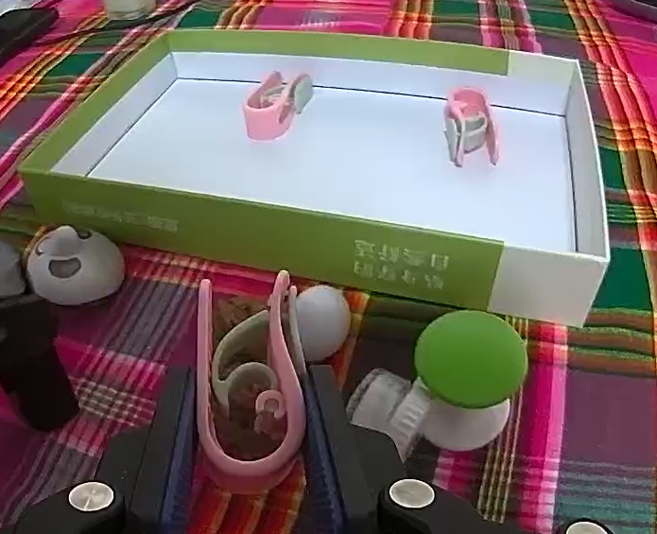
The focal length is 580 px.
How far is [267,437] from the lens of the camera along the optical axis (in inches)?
4.60

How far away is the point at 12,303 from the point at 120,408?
6.1cm

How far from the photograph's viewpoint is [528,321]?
0.205 m

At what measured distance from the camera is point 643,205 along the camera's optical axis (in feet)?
0.796

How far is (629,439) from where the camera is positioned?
16.9 centimetres

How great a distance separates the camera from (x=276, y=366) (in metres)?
0.117

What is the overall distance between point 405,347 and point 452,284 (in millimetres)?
27

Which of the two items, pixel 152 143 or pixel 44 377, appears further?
pixel 152 143

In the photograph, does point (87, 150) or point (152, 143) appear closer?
point (87, 150)

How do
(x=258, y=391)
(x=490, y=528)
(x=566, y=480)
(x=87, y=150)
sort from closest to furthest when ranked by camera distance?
(x=490, y=528), (x=258, y=391), (x=566, y=480), (x=87, y=150)

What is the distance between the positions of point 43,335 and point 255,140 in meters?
0.168

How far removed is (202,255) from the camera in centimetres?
23.1

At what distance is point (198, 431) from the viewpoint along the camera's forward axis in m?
0.108

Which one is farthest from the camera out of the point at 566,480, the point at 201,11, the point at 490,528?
the point at 201,11

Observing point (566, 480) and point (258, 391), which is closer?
point (258, 391)

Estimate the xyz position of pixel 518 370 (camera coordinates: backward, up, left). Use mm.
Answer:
(-159, -30, -55)

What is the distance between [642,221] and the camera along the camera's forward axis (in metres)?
0.235

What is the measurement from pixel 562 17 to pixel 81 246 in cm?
38.2

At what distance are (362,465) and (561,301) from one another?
0.129 m

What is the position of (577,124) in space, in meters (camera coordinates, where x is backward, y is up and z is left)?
(-0.259, 0.067, -0.123)

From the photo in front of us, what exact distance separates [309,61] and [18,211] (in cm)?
17.8

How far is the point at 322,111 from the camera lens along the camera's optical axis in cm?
30.6

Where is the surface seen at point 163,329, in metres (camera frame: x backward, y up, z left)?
(-0.213, -0.024, 0.062)
